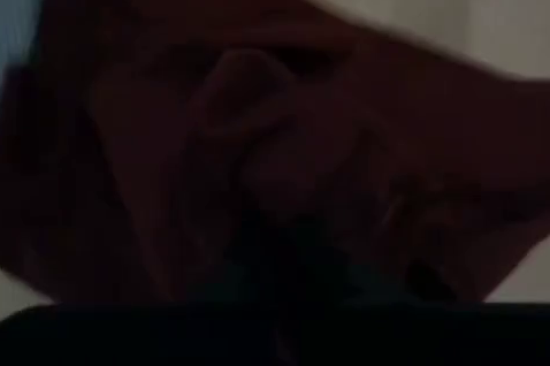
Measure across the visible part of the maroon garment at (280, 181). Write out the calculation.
Real size ≈ 21.5 cm
Edge pixels: (5, 86), (516, 263)
Size in pixels = √((516 - 5)² + (263 - 86)²) = 541 px
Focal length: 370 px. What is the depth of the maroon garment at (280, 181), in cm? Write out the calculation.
Depth = focal length × real size / size in pixels = 370 × 21.5 / 541 = 14.7 cm
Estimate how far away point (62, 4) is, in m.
0.157
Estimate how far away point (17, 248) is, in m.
0.140
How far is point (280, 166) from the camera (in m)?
0.139
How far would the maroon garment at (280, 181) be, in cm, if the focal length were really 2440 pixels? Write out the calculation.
Depth = focal length × real size / size in pixels = 2440 × 21.5 / 541 = 97.0 cm
